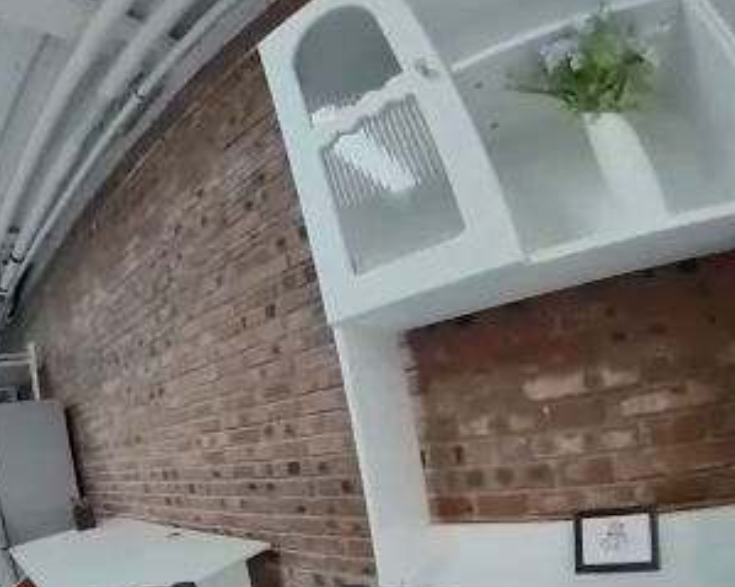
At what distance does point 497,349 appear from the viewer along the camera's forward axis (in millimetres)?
809

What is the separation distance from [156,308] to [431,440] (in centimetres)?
121.4

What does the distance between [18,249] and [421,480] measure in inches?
107.31

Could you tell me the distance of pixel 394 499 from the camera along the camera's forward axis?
61.1 centimetres

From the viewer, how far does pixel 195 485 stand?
1179mm

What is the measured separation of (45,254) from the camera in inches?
85.42

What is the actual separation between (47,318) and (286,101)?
101.77 inches

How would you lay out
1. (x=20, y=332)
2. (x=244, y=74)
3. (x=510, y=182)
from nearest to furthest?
(x=510, y=182) → (x=244, y=74) → (x=20, y=332)

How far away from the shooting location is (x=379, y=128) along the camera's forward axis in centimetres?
63.2

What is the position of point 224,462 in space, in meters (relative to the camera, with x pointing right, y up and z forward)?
(-0.482, -0.573, 1.117)

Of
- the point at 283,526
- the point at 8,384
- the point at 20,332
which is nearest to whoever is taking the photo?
the point at 283,526

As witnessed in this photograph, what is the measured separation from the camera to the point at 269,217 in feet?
3.79

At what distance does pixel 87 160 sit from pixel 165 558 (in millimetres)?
1856

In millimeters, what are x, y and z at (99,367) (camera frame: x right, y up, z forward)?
(-1419, -321, 1635)

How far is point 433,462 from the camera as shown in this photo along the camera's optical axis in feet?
2.69

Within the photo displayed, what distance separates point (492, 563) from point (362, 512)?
14.64 inches

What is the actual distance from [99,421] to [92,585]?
3.941 ft

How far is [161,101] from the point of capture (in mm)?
1562

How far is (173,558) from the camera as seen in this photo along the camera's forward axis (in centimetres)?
84.4

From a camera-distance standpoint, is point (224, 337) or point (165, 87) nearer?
point (224, 337)

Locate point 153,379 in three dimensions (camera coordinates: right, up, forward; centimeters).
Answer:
(-89.4, -32.6, 136.6)

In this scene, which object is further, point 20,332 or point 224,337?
point 20,332

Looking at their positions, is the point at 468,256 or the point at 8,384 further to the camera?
the point at 8,384
